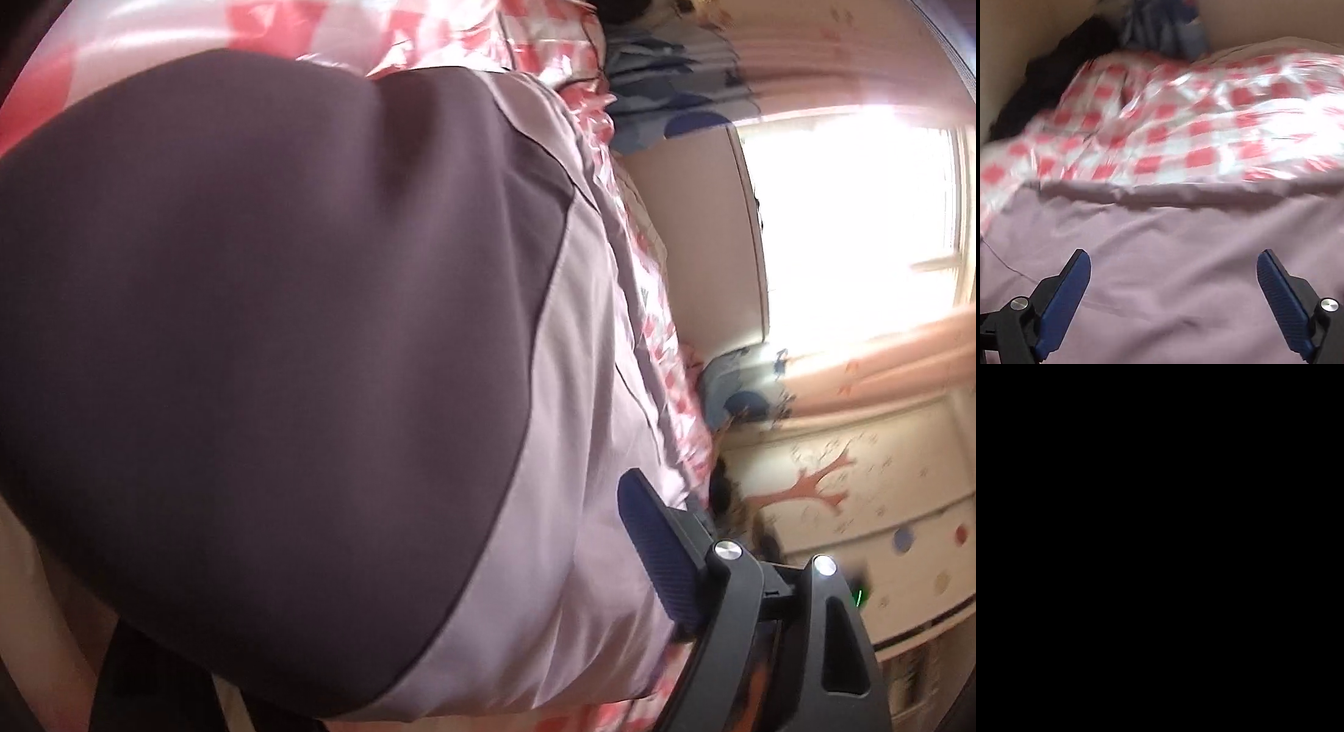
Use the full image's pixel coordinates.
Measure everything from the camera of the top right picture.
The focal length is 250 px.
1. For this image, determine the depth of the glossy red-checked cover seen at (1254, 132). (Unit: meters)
It's about 0.490 meters away.
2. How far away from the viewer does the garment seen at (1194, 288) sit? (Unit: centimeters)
I'd estimate 23.3 centimeters.
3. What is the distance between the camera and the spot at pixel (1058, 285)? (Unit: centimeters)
Roughly 8.2 centimeters.
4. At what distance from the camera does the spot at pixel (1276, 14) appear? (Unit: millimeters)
Looks like 774 millimeters.
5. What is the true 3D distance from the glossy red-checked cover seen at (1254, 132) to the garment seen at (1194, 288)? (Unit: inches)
Roughly 14.4 inches in a straight line.
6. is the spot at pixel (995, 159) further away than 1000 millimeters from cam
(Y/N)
N
